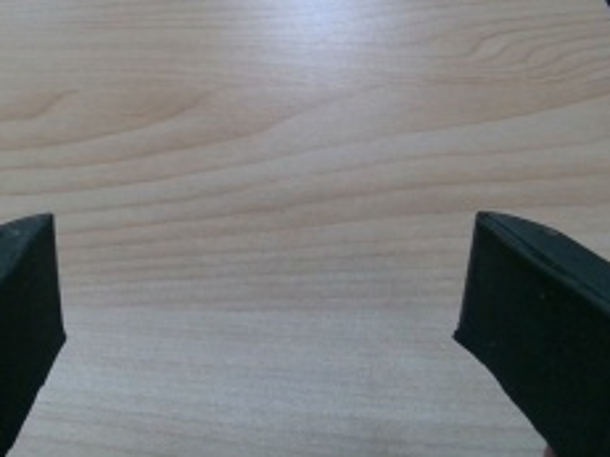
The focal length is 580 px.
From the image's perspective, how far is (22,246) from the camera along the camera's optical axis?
0.258 ft

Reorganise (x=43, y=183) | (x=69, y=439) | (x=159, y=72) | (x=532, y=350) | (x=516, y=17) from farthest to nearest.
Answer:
(x=516, y=17)
(x=159, y=72)
(x=43, y=183)
(x=69, y=439)
(x=532, y=350)

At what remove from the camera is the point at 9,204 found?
0.17 meters

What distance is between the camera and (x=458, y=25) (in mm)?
224

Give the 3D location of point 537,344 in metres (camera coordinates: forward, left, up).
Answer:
(0.085, -0.031, -0.016)

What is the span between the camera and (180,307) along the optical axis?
0.15 meters

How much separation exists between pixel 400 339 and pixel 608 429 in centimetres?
7.9

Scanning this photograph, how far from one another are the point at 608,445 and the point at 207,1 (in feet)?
0.69

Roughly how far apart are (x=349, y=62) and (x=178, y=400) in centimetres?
13.3

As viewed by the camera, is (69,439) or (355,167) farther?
(355,167)

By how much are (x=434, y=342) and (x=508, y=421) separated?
0.02m

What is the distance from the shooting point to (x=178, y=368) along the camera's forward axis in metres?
0.14

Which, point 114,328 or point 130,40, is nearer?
point 114,328

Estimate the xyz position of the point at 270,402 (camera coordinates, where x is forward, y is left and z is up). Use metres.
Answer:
(0.140, 0.009, -0.042)

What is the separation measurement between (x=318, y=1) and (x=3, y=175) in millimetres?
138

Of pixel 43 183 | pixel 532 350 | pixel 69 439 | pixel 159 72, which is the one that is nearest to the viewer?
pixel 532 350

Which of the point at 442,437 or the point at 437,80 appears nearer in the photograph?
the point at 442,437

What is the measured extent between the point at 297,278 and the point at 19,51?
14.5 cm

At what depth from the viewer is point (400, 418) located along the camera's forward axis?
141 mm

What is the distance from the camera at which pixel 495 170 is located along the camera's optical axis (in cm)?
18.4

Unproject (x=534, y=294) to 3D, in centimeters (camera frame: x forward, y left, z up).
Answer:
(8.5, -3.1, -0.9)

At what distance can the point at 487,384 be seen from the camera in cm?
14.7

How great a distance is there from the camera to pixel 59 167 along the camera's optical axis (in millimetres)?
177
